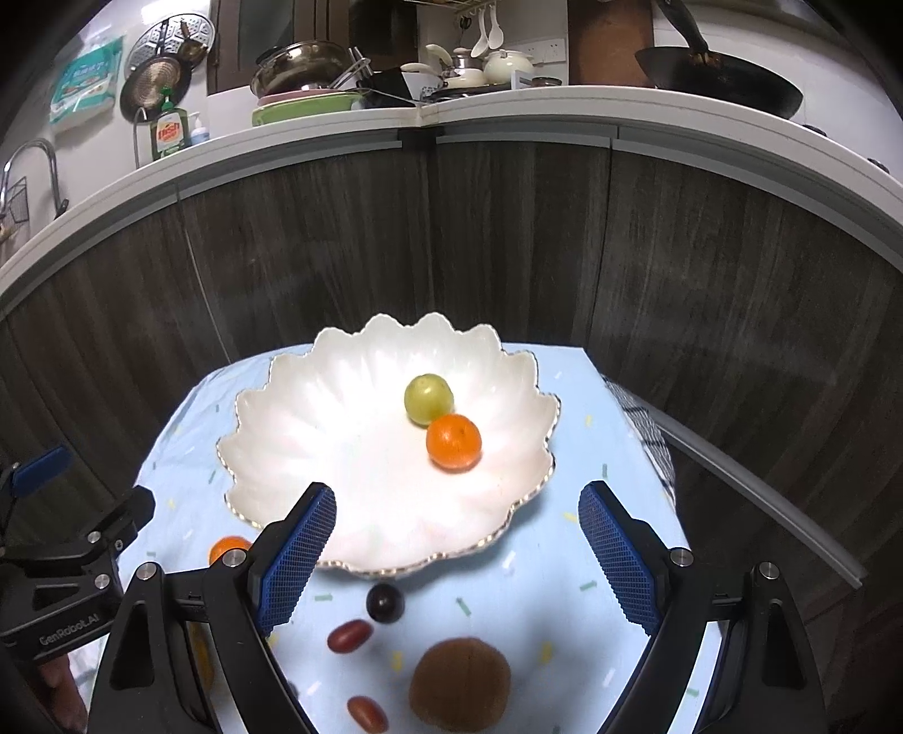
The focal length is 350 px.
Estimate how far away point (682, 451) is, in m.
0.398
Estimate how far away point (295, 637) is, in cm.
18.3
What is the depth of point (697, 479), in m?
0.390
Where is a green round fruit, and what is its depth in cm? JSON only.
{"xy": [428, 393], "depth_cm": 31.7}
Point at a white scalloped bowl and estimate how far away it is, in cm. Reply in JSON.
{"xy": [327, 416], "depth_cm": 35.0}
